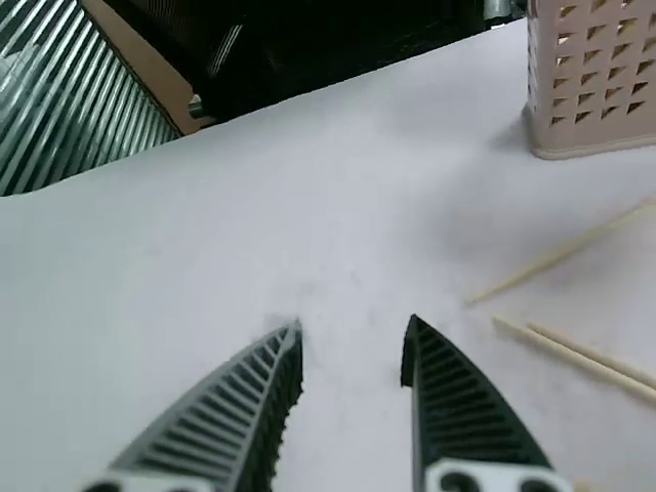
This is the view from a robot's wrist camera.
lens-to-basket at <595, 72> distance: 268 mm
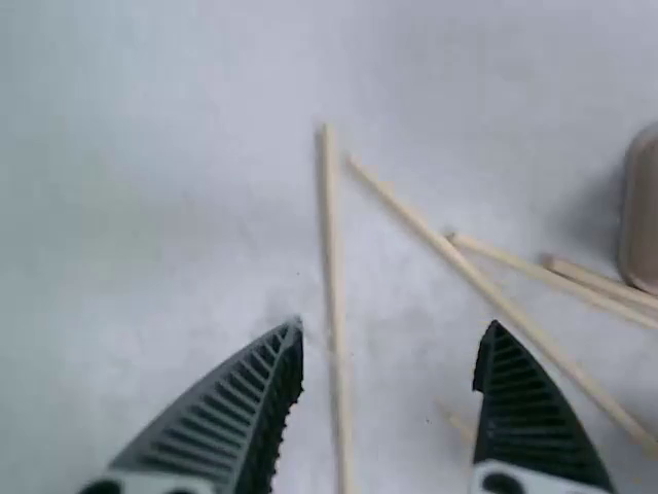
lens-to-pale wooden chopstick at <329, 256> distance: 183 mm
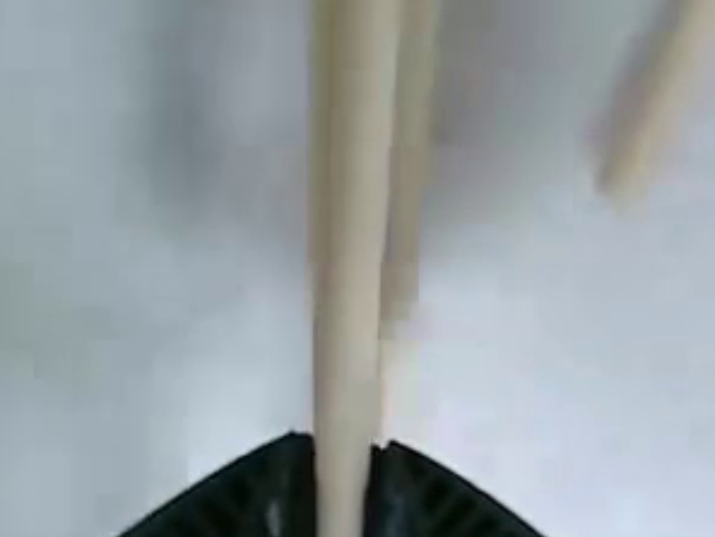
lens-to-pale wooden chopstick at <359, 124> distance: 139 mm
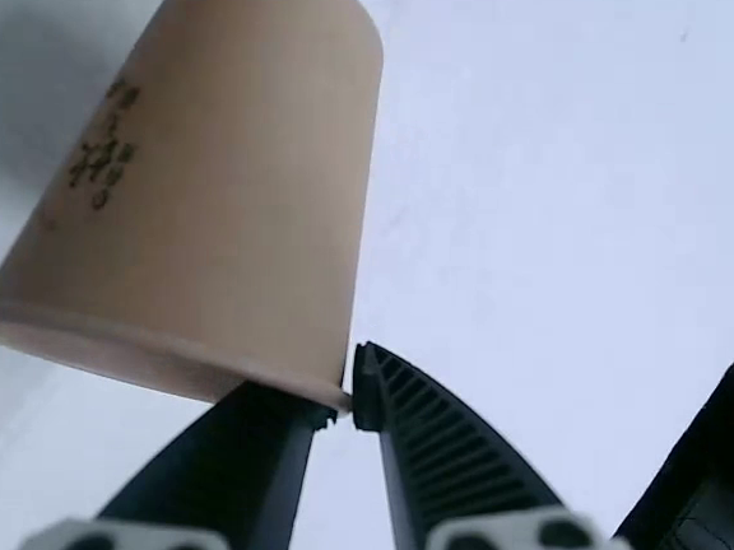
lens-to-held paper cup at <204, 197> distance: 101 mm
